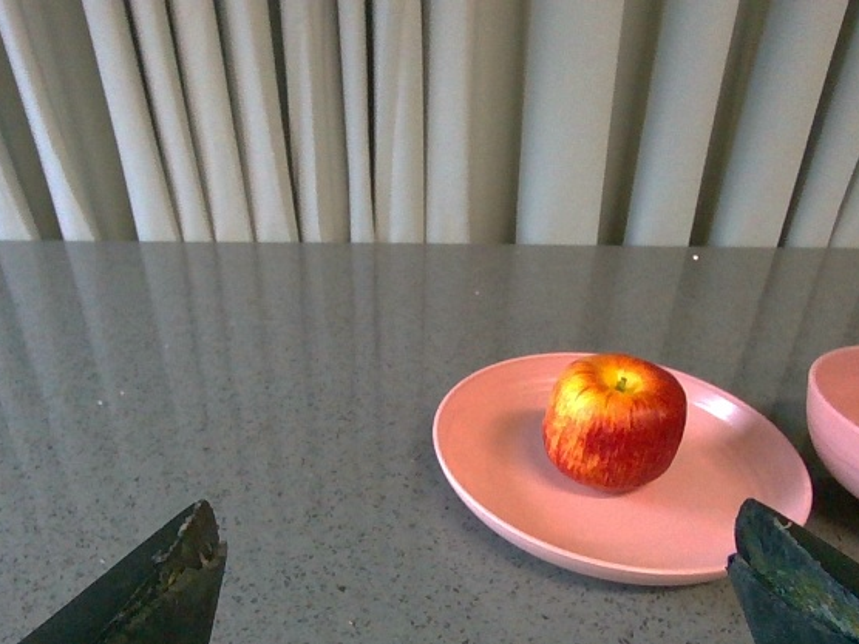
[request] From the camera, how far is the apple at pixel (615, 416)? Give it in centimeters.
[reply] The apple at pixel (615, 416) sits about 29.4 cm away.
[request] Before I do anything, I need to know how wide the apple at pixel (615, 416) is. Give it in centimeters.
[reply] I'd estimate 6.7 cm.
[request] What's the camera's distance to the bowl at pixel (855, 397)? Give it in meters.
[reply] Close to 0.365 m.
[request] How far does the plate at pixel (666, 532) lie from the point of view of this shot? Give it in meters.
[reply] About 0.303 m.
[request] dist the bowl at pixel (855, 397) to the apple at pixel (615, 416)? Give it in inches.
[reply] They're about 7.2 in apart.
